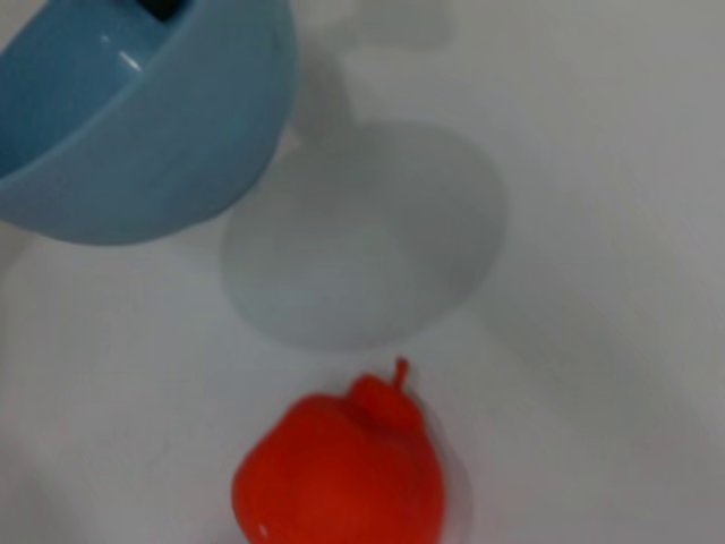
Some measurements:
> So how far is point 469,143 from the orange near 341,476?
approximately 205 millimetres
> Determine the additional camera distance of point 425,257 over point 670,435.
approximately 71 millimetres
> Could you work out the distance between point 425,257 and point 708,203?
approximately 133 millimetres
